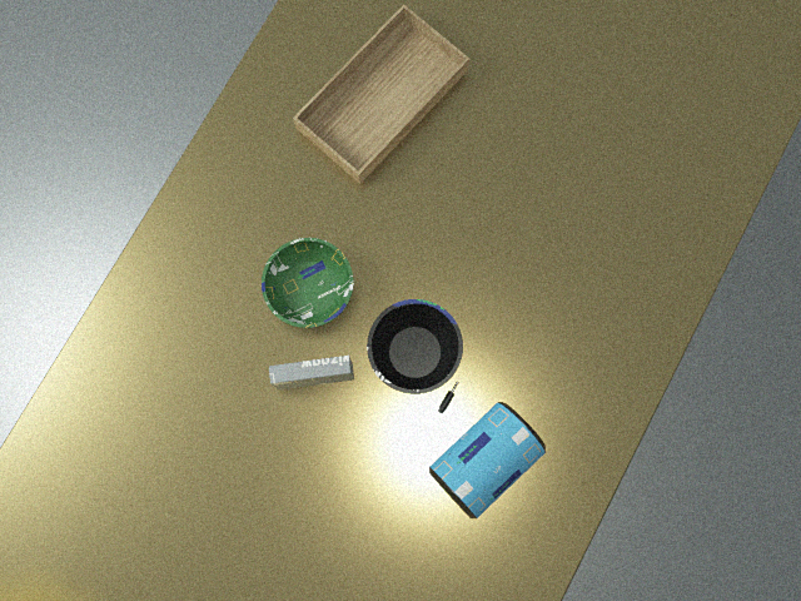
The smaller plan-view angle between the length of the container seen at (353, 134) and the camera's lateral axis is 48 deg.
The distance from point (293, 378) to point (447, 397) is 7in.
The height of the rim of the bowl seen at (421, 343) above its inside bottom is 2in.
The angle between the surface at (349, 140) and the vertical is 90 deg.
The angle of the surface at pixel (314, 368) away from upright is 90 deg.
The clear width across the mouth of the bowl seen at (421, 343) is 4in.
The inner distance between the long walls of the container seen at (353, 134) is 4in.
